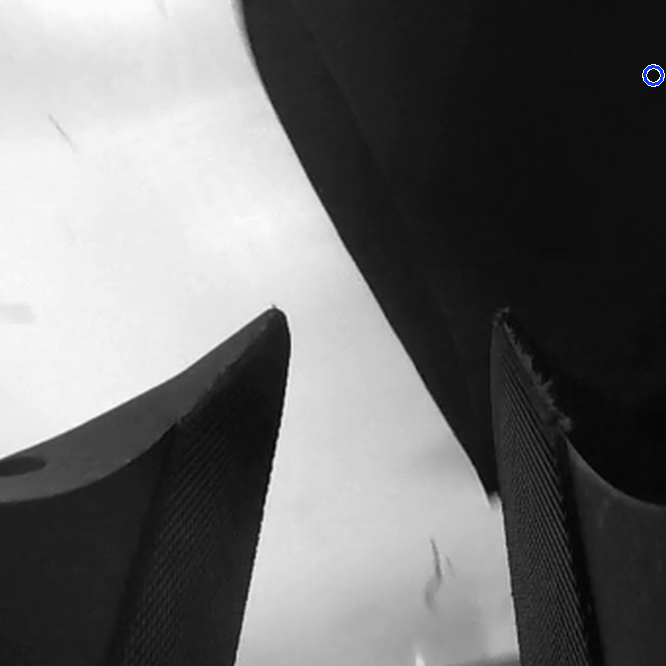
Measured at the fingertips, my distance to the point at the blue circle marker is 10.9 centimetres.
